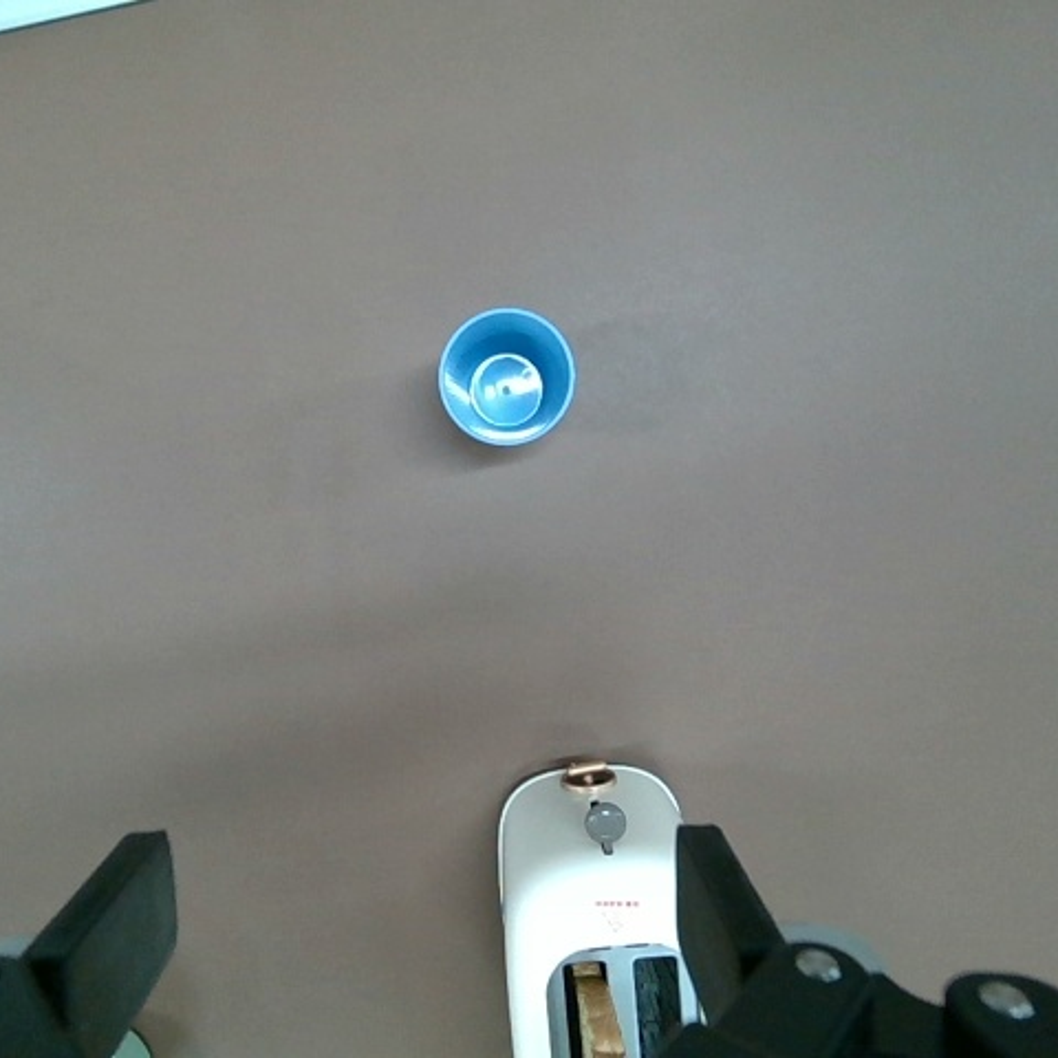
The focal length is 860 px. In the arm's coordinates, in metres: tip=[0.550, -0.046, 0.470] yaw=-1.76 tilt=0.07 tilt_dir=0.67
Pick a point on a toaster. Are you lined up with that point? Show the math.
Toaster: at (594, 915)
Spot straight below the gripper: (496, 568)
Offset right in the image ≈ 0.059 m
Offset up in the image ≈ -0.179 m
Image right, in the arm's axes = (cos(yaw), sin(yaw)) = (cos(-1.76), sin(-1.76)) = (-0.188, -0.982)
Image up, in the arm's axes = (-sin(yaw), cos(yaw)) = (0.982, -0.188)
Move = offset right * image right + offset up * image up = 0.059 * (-0.188, -0.982) + (-0.179) * (0.982, -0.188) = (-0.187, -0.024) m
New position = tip + move = (0.550, -0.046) + (-0.187, -0.024) = (0.363, -0.070) m
Distance to move = sqrt((-0.187)^2 + (-0.024)^2) = 0.189 m
Lined up (within 0.02 m)? 0.189 >= 0.02, so no
